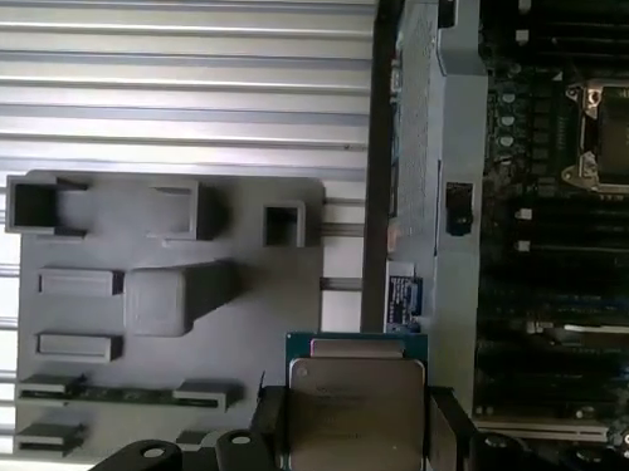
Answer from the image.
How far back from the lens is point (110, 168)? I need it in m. 0.367 m
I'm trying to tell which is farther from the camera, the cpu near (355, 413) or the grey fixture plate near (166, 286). the grey fixture plate
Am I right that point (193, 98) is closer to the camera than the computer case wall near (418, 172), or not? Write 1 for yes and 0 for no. 0
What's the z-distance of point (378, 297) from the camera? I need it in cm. 34.2 cm
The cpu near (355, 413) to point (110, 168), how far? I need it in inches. 11.3 in
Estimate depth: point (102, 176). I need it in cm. 36.0 cm
